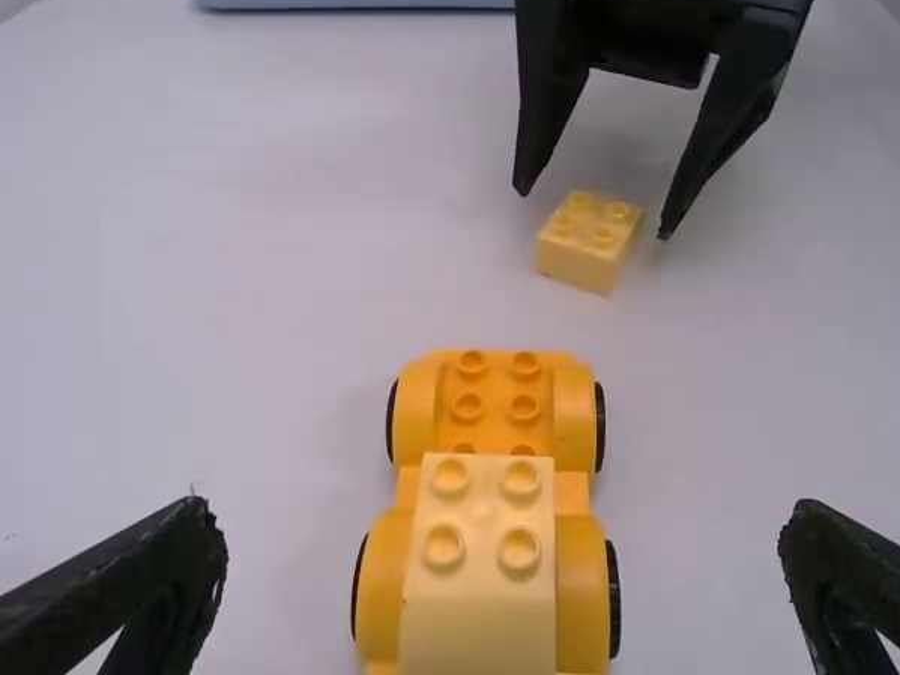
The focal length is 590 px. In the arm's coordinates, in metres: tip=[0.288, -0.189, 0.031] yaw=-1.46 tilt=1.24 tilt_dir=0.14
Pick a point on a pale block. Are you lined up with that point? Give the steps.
Pale block: at (481, 599)
Where the gripper would land if it went straight down: (512, 607)
Gap right in the image ≈ -0.007 m
Gap up in the image ≈ 0.002 m
Image right, in the arm's axes = (cos(yaw), sin(yaw)) = (cos(-1.46), sin(-1.46)) = (0.111, -0.994)
Image up, in the arm's axes = (-sin(yaw), cos(yaw)) = (0.994, 0.111)
Move = gap right × image right + gap up × image up = -0.007 × (0.111, -0.994) + 0.002 × (0.994, 0.111) = (0.001, 0.007) m
Target = tip + move = (0.288, -0.189) + (0.001, 0.007) = (0.289, -0.182) m
Distance to move = √(0.001² + 0.007²) = 0.007 m
Lined up (within 0.02 m)? 0.007 < 0.02, so yes
